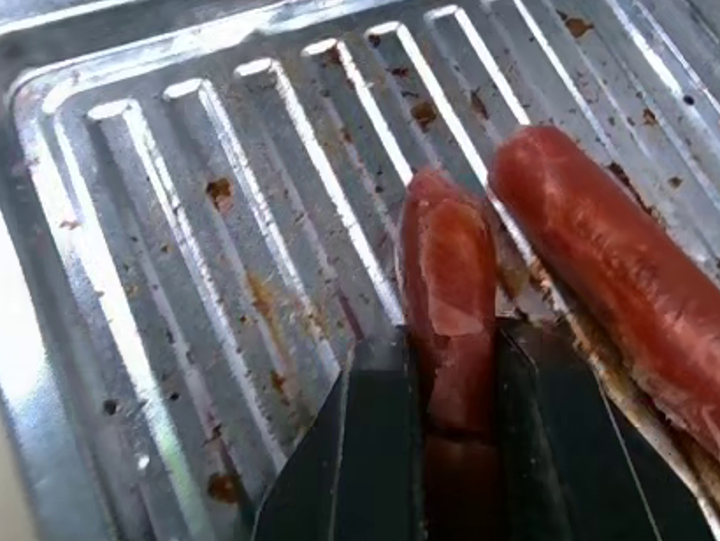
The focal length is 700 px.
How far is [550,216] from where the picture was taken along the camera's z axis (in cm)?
10.4

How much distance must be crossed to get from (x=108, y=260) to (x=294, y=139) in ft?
0.116

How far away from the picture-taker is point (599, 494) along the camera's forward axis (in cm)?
6.1

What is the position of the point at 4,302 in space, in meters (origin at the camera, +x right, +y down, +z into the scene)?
(-0.046, 0.004, 0.094)

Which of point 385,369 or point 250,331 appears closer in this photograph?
point 385,369

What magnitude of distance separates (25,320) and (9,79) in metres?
0.043

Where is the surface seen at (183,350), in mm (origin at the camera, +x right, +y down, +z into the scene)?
(-26, 12, 104)

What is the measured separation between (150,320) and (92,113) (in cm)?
3.7

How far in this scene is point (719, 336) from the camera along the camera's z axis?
0.312 ft

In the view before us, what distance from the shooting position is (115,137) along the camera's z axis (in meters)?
0.116

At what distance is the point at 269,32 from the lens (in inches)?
4.96

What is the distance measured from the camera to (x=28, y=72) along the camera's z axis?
0.115 m

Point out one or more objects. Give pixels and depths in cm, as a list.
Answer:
- sausage [448,278]: 9.1 cm

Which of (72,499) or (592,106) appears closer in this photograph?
(72,499)

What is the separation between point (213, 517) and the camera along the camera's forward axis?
0.095 meters

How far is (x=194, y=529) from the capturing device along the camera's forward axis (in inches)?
3.72

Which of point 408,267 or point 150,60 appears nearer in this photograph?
point 408,267

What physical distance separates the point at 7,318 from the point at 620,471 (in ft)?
0.254
